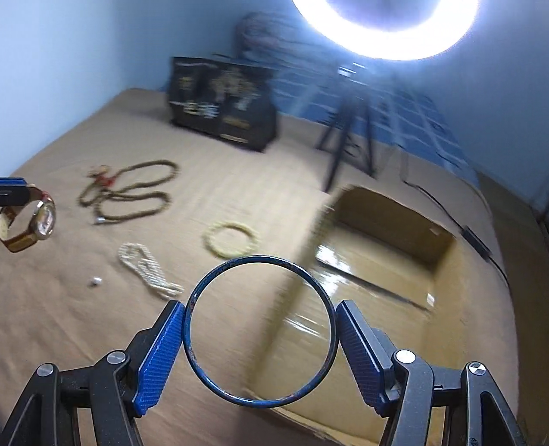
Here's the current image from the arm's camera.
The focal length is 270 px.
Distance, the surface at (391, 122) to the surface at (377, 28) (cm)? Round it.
about 51 cm
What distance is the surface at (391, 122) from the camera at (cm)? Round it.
about 72 cm
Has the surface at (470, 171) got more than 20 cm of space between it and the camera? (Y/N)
Y
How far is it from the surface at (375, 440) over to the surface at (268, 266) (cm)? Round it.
about 21 cm
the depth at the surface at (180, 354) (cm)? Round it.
about 21 cm
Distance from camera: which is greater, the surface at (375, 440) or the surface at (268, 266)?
the surface at (268, 266)
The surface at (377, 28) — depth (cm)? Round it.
about 27 cm
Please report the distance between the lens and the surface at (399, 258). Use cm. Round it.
about 31 cm
